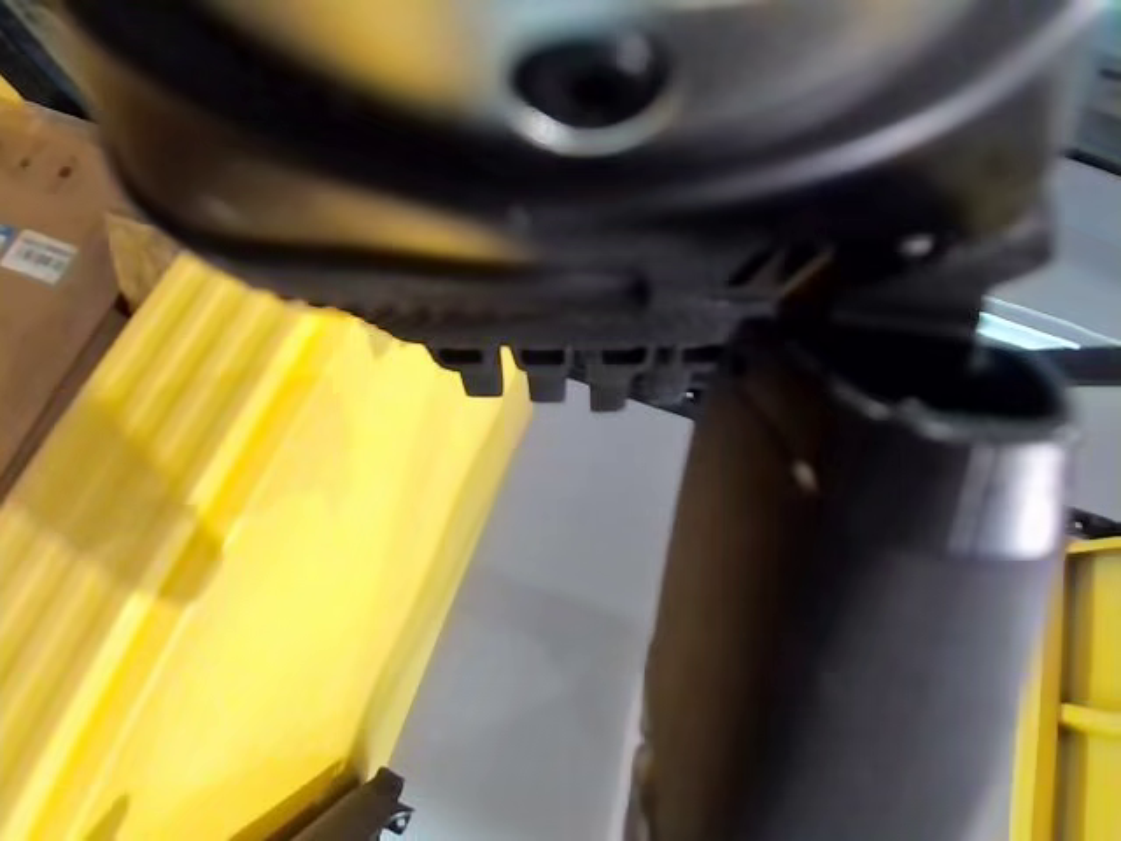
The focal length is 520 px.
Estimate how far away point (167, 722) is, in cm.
14.9
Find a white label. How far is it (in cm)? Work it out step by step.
Position in the image: (35, 254)
Opposite edges: (30, 278), (46, 237)
Apparent span = √((46 - 30)² + (278 - 237)²) = 44 px
Real span ≈ 2.9 cm
Depth = focal length × real span / apparent span = 520 × 2.9 / 44 = 34.3 cm
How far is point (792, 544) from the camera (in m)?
0.06
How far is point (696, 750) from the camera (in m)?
0.07
